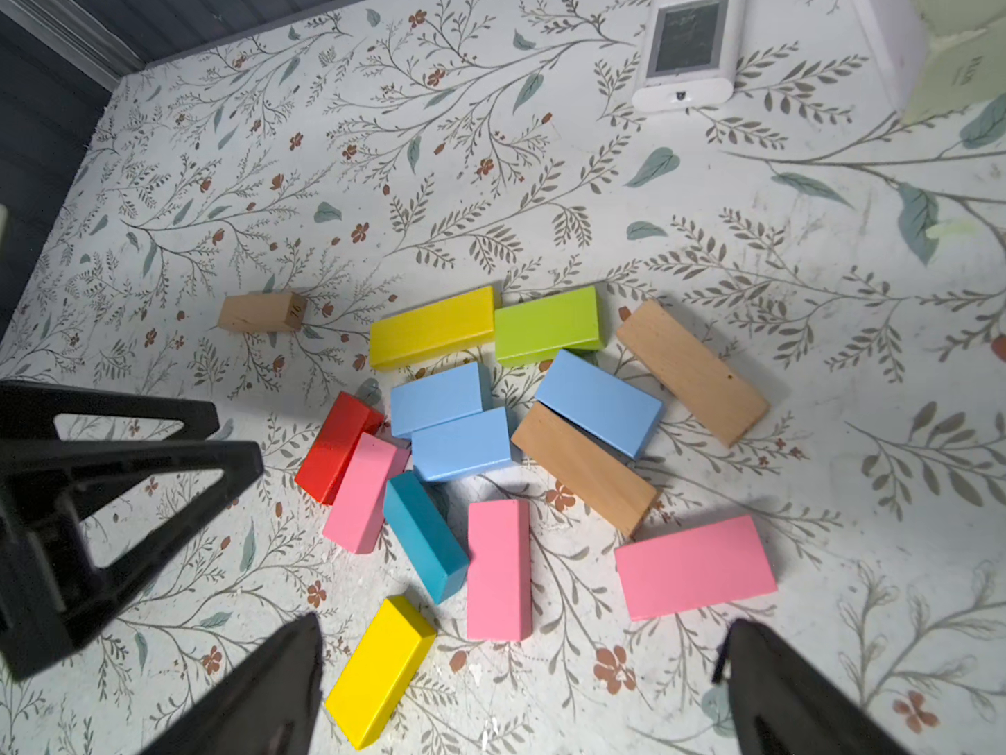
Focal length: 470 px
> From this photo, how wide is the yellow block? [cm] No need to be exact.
3
